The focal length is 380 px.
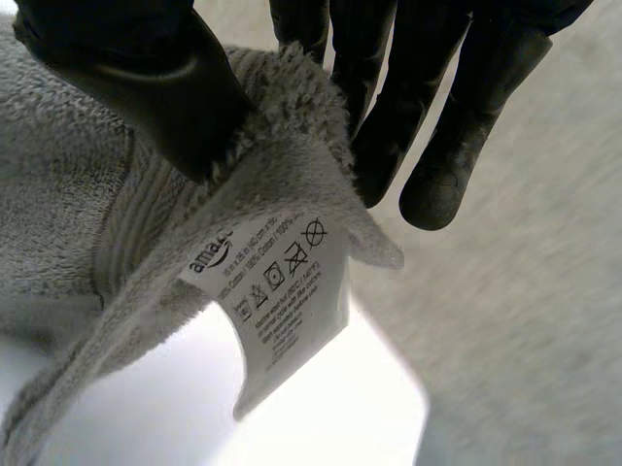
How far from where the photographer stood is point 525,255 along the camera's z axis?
2.120 feet

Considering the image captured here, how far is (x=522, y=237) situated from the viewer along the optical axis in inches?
25.34

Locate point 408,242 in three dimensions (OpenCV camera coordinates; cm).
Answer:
(19.2, 2.4, 73.0)

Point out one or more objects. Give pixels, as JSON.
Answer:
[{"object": "white care label", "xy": [283, 292]}]

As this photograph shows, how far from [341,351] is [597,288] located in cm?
42.8

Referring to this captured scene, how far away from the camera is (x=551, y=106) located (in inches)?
23.43

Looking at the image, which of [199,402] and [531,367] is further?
[531,367]

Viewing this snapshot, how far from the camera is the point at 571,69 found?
1.891 ft

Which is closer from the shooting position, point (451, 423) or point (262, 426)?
point (262, 426)

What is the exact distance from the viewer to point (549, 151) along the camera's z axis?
0.61 m

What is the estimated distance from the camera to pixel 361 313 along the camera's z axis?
784 mm

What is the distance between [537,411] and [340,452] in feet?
1.26

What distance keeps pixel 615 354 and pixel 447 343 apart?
25.8cm

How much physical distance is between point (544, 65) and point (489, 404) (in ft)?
1.97

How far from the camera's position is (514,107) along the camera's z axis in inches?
24.30

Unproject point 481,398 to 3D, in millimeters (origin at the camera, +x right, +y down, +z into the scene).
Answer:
(330, 321, 721)

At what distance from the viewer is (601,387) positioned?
2.065 ft
